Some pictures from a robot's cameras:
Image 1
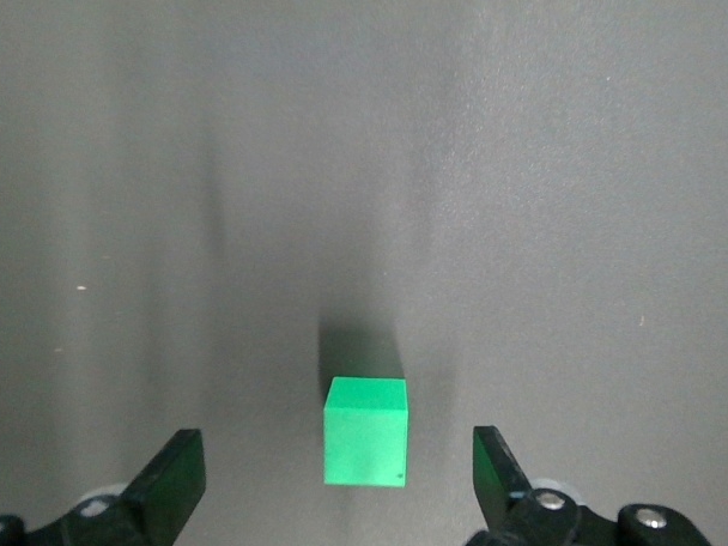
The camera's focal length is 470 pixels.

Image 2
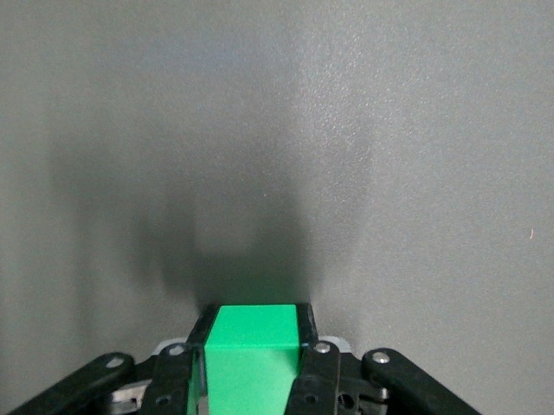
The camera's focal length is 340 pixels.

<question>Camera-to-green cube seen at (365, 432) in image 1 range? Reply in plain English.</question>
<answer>The green cube seen at (365, 432) in image 1 sits 19.3 cm from the camera.</answer>
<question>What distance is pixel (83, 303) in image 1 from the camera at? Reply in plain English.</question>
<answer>The range from the camera to pixel (83, 303) in image 1 is 22.2 cm.</answer>
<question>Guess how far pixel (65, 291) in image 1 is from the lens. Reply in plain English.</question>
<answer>Along the camera's viewing axis, pixel (65, 291) in image 1 is 22.2 cm out.</answer>
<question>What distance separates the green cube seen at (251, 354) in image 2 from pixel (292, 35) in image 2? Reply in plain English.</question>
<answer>In the real scene, the green cube seen at (251, 354) in image 2 and pixel (292, 35) in image 2 are separated by 12.7 cm, point to point.</answer>
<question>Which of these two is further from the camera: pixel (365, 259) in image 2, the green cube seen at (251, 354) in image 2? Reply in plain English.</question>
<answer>In terms of distance to the camera, between pixel (365, 259) in image 2 and the green cube seen at (251, 354) in image 2 the larger belongs to pixel (365, 259) in image 2.</answer>
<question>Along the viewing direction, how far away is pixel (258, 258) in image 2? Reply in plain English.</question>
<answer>The camera is separated from pixel (258, 258) in image 2 by 15.1 cm.</answer>
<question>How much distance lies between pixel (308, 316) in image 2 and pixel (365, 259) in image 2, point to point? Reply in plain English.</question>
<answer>Pixel (308, 316) in image 2 and pixel (365, 259) in image 2 sit about 3.6 cm from each other.</answer>
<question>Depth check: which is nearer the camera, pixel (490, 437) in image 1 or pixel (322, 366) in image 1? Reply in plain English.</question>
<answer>Checking pixel (490, 437) in image 1 against pixel (322, 366) in image 1, the one with less depth is pixel (490, 437) in image 1.</answer>
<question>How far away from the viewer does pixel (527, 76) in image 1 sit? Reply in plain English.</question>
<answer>Pixel (527, 76) in image 1 has a depth from the camera of 20.1 cm.</answer>
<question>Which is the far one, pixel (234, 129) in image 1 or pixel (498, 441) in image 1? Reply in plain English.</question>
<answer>Between pixel (234, 129) in image 1 and pixel (498, 441) in image 1, the one lying at greater depth is pixel (234, 129) in image 1.</answer>
